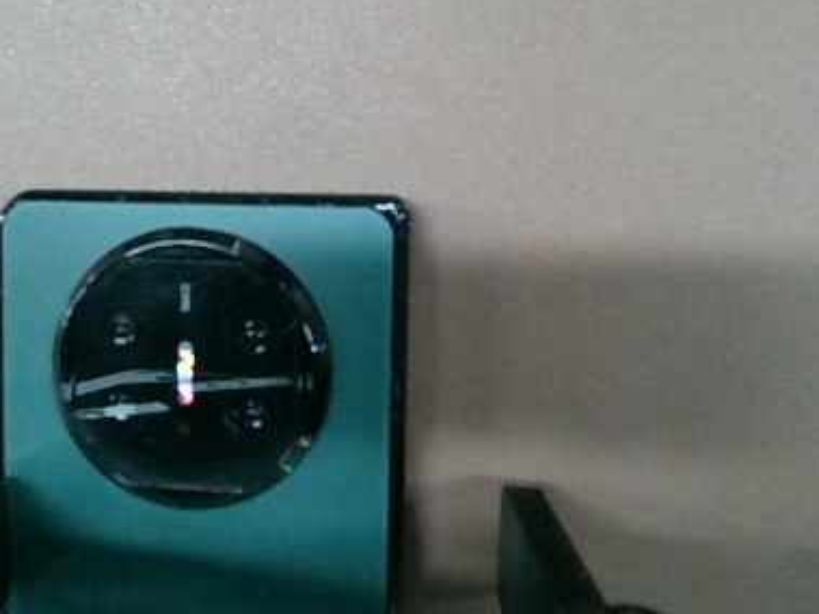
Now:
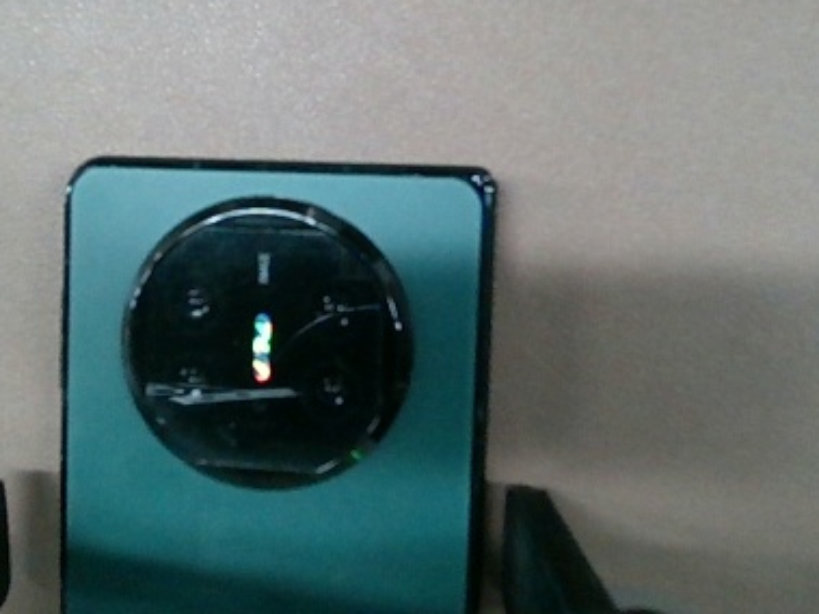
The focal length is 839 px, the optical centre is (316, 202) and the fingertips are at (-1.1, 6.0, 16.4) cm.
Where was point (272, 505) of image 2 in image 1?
[200, 522]
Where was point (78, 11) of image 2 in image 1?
[10, 47]
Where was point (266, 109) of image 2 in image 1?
[192, 140]
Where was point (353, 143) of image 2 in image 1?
[275, 172]
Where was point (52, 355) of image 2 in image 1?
out of view
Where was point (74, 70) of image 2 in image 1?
[7, 104]
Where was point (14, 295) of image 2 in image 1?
out of view
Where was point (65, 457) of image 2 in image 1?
[3, 478]
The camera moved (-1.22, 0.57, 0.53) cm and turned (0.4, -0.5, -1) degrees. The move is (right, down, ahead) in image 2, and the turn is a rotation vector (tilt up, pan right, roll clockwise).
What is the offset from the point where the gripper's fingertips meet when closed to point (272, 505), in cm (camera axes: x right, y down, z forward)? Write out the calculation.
In image 1: (200, 522)
Lens distortion: small
Corrected for the turn = (200, 522) rotated by (-0.4, 0.5, 1) degrees = (202, 526)
Parallax in x = 202 − 272 = -70 px
Pixels from centre = 202 − 316 = -114 px
Depth = (focal length × move right − pixels from centre × move ahead) / parallax = (839 × (-1.22) − (-114) × 0.53) / (-70) = (-1023.58 − (-60.42)) / (-70) = -963.16 / (-70) = 13.8 cm
Right of the camera = (x − centre x) × depth / focal length = (272 − 316) × 13.8 / 839 = -0.7 cm
Down from the camera = (y − centre y) × depth / focal length = (505 − 202) × 13.8 / 839 = 5.0 cm
From the fingertips = (right, down, depth) − fingertips = (-0.7, 5.0, 13.8) − (-1.1, 6.0, 16.4) = (0.4, -1.0, -2.6) cm
Between the fingers? maybe
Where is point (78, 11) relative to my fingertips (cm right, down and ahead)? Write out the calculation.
In image 1: (10, 47)
Lens distortion: small
Corrected for the turn = (10, 47) rotated by (-0.4, 0.5, 1) degrees = (21, 48)
Parallax in x = 21 − 78 = -57 px
Pixels from centre = 21 − 316 = -295 px
Depth = (focal length × move right − pixels from centre × move ahead) / parallax = (839 × (-1.22) − (-295) × 0.53) / (-57) = (-1023.58 − (-156.35)) / (-57) = -867.23 / (-57) = 15.2 cm
Right of the camera = (x − centre x) × depth / focal length = (78 − 316) × 15.2 / 839 = -4.3 cm
Down from the camera = (y − centre y) × depth / focal length = (11 − 202) × 15.2 / 839 = -3.5 cm
From the fingertips = (right, down, depth) − fingertips = (-4.3, -3.5, 15.2) − (-1.1, 6.0, 16.4) = (-3.2, -9.5, -1.2) cm
Between the fingers? no
